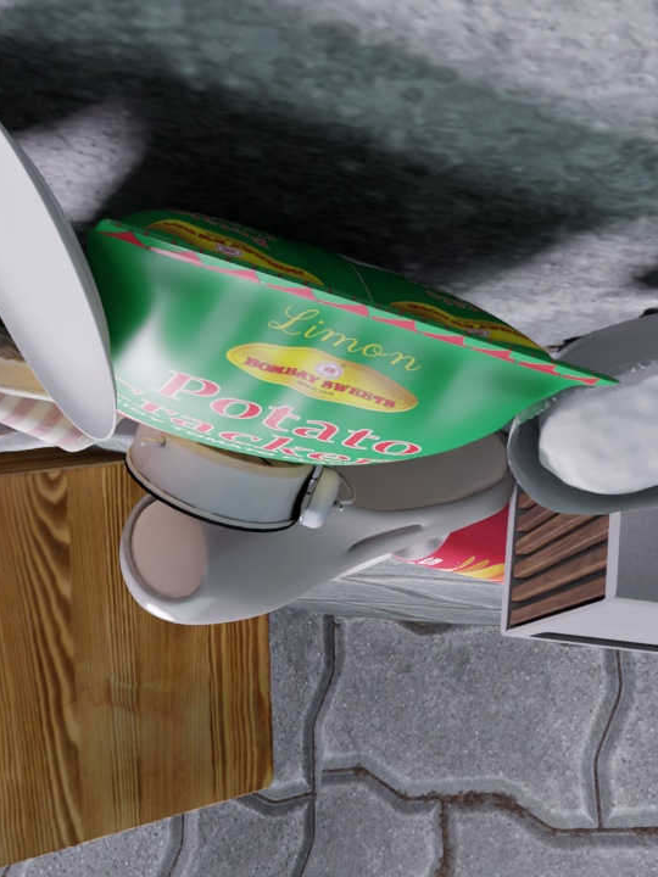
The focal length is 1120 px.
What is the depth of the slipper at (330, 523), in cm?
67.3
